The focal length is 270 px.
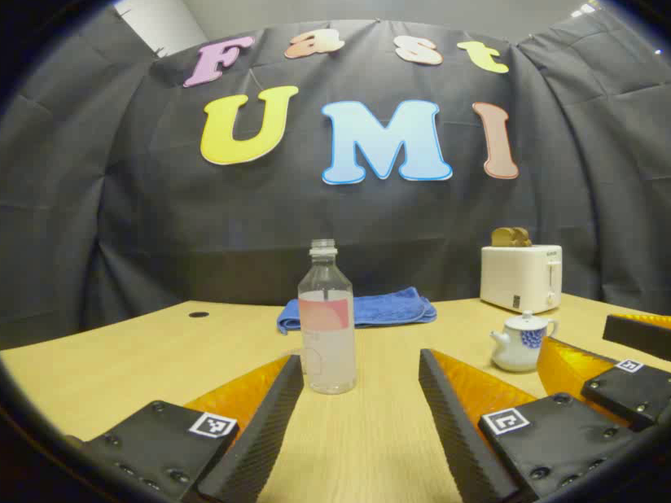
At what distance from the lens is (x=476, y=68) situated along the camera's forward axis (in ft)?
2.09

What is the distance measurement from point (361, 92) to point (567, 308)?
857 millimetres

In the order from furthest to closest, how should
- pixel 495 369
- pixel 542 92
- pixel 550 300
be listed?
pixel 542 92, pixel 550 300, pixel 495 369

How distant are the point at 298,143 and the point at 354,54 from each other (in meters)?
0.46

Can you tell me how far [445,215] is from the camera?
66.4 cm

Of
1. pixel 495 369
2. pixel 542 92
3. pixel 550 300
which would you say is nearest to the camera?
pixel 495 369

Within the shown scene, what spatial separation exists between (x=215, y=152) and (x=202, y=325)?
1.807 feet

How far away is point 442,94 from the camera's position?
65.1 cm

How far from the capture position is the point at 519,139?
64.1 cm

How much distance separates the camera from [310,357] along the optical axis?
0.26m

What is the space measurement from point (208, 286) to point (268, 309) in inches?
8.31

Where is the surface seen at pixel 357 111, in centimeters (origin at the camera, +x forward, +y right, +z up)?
(65.7, 5.9, 46.2)

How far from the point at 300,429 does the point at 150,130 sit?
41.93 inches

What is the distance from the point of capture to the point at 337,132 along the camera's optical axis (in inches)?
25.95

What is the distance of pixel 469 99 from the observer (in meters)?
0.65

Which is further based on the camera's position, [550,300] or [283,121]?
[283,121]

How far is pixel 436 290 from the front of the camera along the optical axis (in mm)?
672

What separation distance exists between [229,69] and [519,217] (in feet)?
3.78

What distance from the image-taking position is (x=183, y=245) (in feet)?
2.25

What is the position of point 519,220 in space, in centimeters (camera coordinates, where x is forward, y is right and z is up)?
(64.5, 55.7, 10.2)

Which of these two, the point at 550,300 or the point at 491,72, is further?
the point at 491,72

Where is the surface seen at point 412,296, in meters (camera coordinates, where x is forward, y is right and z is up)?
(0.617, 0.190, -0.129)
